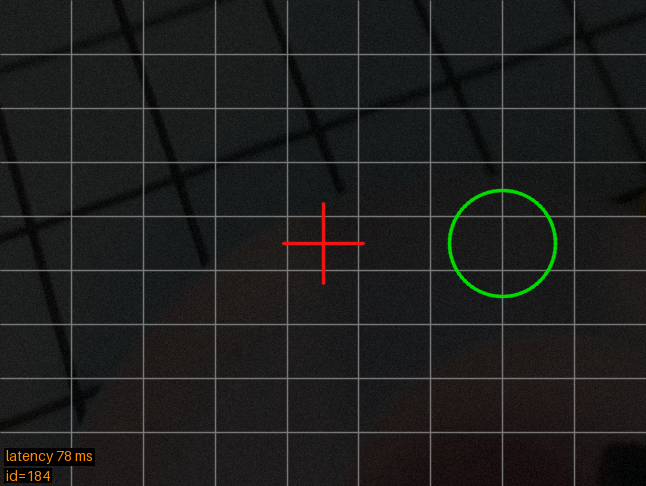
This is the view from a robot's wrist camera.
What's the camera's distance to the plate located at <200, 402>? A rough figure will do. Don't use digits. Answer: Twenty-eight centimetres
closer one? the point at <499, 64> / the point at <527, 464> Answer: The point at <527, 464>
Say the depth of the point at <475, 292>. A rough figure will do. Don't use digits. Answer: Twenty-eight centimetres
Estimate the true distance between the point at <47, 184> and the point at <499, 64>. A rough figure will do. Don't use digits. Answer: Thirteen centimetres
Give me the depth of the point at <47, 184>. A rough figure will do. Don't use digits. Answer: Thirty-one centimetres
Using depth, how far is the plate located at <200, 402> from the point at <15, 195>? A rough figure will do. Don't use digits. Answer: Eight centimetres
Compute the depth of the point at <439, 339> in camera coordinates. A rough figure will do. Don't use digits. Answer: Twenty-eight centimetres
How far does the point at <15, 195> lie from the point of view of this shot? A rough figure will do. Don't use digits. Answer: Thirty centimetres
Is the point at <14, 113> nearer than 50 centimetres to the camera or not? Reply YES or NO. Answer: YES
